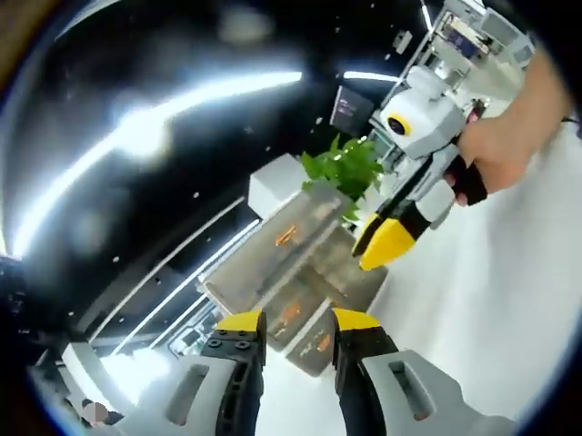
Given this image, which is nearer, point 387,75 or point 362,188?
point 362,188

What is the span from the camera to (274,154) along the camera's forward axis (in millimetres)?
3674

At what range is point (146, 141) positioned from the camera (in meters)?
1.564

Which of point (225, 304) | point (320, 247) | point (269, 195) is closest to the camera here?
point (225, 304)

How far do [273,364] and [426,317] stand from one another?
40.1 centimetres

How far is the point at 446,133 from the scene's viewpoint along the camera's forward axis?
0.107 meters

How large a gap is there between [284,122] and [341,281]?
352.5 centimetres

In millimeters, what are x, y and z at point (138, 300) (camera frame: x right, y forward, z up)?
(-3213, 2740, -1629)

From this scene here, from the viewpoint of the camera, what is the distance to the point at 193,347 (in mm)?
3806

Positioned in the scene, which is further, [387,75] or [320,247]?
[387,75]

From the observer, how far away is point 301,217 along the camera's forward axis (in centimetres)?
24.6

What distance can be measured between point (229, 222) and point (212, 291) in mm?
4054

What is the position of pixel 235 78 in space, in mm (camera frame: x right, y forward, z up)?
(-745, 1869, 1801)

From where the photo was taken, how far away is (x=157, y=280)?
3.054 meters

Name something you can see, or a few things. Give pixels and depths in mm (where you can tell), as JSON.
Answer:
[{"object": "green potted plant", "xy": [341, 168], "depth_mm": 549}, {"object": "clear plastic drawer organizer", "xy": [291, 263]}, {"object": "white desk", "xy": [491, 309]}]

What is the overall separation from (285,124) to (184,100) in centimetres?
226.8

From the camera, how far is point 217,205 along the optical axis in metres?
3.408

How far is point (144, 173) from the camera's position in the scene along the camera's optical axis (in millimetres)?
1781
